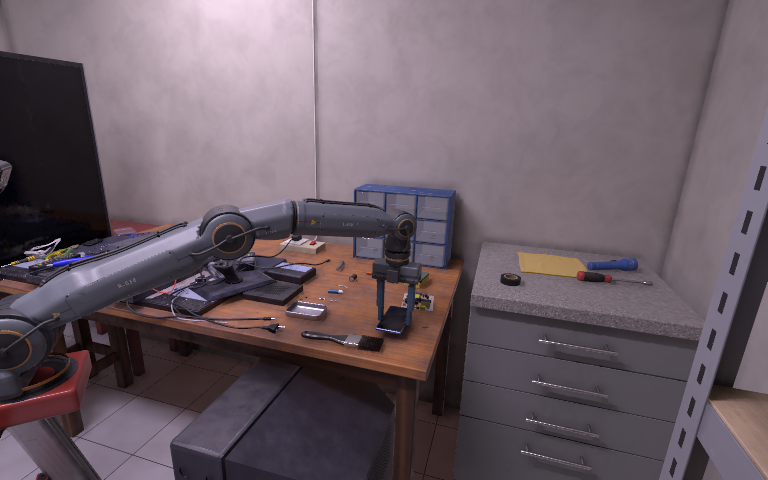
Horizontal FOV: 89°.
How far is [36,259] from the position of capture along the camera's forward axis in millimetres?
1496

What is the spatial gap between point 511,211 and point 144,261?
132.0 centimetres

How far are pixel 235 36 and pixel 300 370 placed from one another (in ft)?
4.94

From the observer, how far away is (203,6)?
177.9cm

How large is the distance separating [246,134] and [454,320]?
1.32m

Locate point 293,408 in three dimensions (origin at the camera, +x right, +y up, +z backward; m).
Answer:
(-0.233, -0.434, -1.014)

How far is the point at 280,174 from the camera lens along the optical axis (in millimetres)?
1889

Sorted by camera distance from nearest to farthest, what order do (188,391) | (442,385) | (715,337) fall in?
1. (715,337)
2. (442,385)
3. (188,391)

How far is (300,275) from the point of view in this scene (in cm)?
139.4

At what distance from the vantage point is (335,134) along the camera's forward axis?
1.76 metres

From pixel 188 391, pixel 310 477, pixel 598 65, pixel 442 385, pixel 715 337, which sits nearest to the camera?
pixel 715 337

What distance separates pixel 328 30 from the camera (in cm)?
164.6

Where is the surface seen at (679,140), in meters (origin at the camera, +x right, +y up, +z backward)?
(1.046, 0.352, -1.393)

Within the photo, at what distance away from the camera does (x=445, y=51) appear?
1537mm

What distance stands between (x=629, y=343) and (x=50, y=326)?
1.35 meters

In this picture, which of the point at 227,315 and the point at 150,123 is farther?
the point at 150,123

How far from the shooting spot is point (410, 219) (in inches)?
39.54

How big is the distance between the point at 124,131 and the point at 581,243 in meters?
2.31

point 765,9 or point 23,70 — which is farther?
point 23,70

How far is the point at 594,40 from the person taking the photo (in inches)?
54.66

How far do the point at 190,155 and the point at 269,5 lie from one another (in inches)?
32.48

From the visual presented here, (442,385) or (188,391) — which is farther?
(188,391)

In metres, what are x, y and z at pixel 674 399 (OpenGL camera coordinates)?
(0.806, -0.442, -1.091)
